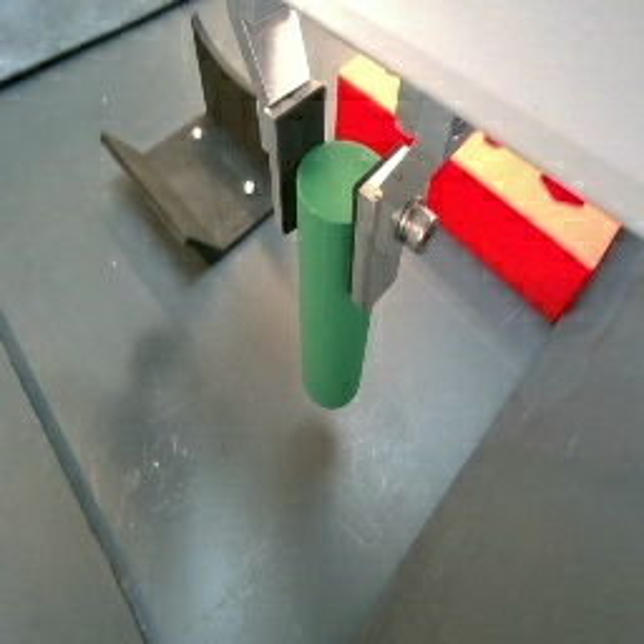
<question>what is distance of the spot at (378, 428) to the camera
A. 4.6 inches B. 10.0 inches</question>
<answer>B. 10.0 inches</answer>
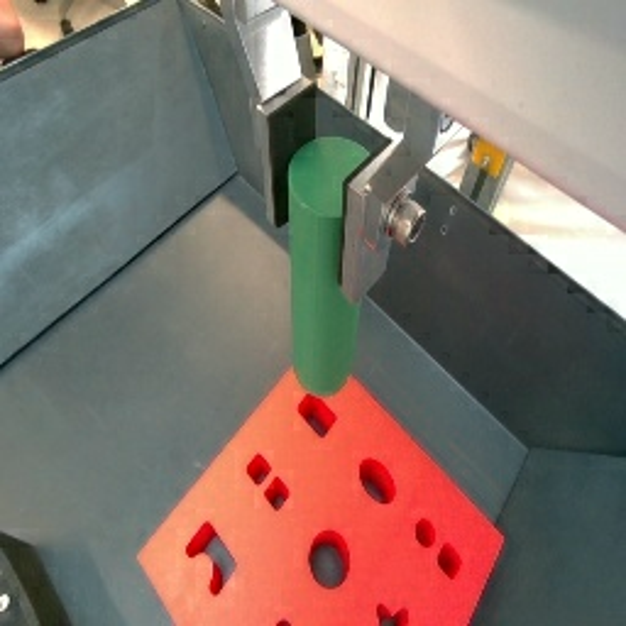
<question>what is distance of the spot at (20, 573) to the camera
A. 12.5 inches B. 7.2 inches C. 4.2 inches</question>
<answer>A. 12.5 inches</answer>
